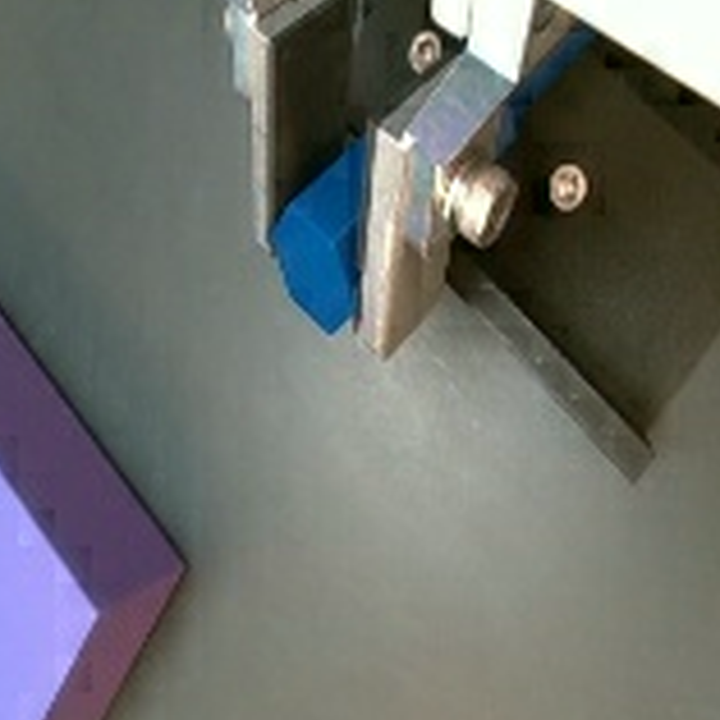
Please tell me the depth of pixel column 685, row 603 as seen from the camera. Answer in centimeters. The depth is 20.6 cm.
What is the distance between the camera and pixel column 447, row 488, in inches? 8.9 in from the camera.
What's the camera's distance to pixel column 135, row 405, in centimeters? Maybe 26.0 cm.
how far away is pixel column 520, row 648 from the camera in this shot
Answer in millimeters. Depth: 219 mm.
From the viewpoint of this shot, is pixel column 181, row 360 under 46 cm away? Yes
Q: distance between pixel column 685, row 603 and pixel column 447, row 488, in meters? I get 0.070 m.
